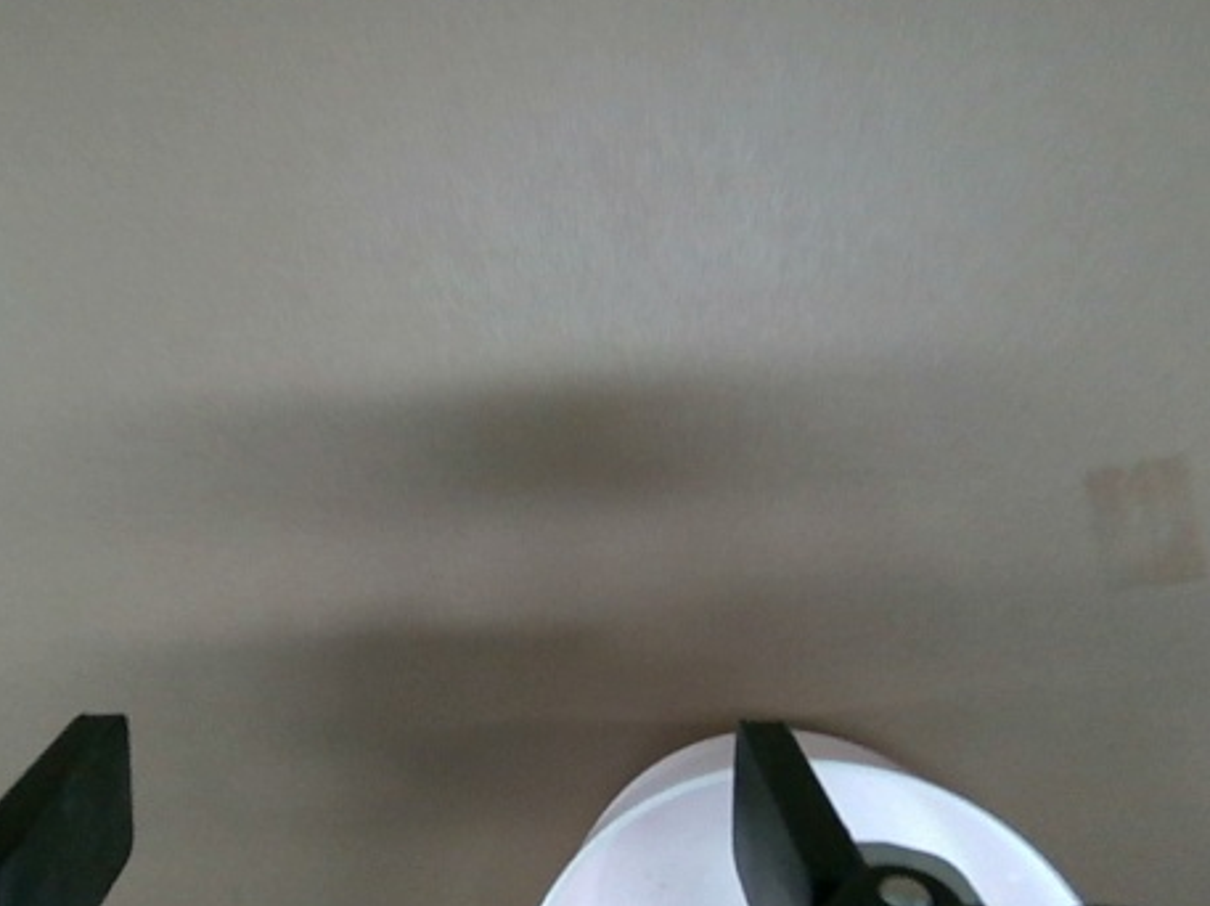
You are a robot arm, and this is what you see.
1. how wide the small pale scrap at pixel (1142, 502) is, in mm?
23 millimetres
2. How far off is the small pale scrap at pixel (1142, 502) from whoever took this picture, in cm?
23.7 centimetres
